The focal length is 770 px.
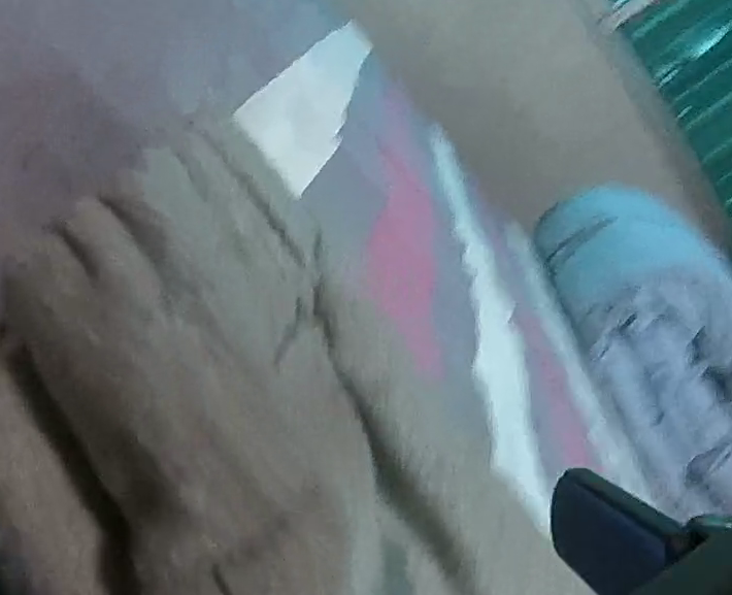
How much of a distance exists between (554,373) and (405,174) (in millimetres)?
221

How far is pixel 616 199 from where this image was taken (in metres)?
1.242

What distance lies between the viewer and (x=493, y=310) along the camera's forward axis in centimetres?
59.7

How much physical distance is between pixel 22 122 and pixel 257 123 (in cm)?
18.8

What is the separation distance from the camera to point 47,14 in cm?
21.9

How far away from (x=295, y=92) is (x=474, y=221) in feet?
1.353

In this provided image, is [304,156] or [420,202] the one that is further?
[420,202]

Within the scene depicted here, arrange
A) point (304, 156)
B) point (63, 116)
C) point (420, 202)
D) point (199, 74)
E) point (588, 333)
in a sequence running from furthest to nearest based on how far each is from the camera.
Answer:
1. point (588, 333)
2. point (420, 202)
3. point (304, 156)
4. point (199, 74)
5. point (63, 116)

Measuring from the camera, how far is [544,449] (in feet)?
1.549

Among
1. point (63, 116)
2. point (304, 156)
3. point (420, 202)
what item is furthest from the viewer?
point (420, 202)

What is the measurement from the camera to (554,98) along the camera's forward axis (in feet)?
5.576

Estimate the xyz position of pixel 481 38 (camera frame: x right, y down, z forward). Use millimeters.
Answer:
(263, -575, 1637)

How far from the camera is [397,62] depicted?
64.76 inches

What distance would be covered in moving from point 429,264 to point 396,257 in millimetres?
67

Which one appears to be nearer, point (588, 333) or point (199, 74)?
point (199, 74)

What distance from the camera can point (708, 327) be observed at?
0.947 m

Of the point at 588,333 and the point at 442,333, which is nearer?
the point at 442,333

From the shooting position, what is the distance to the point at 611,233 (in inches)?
43.25

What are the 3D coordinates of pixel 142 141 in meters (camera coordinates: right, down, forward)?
(-0.069, -0.049, 0.230)

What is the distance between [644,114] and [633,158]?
110 mm

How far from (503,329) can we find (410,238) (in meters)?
0.140

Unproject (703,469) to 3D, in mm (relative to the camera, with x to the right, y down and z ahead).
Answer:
(485, 243, 1007)

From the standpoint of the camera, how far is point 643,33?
172.1 cm
